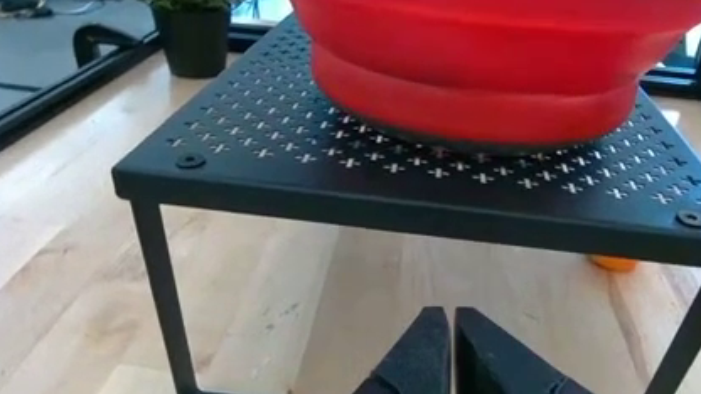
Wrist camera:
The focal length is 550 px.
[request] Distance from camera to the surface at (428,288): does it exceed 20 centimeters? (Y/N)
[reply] Y
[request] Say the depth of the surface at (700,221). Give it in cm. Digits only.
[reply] 16.6
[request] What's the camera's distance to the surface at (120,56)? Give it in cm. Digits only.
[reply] 66.6
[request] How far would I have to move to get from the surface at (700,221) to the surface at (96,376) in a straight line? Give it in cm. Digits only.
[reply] 27.8
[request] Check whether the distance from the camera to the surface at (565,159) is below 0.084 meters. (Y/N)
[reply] N
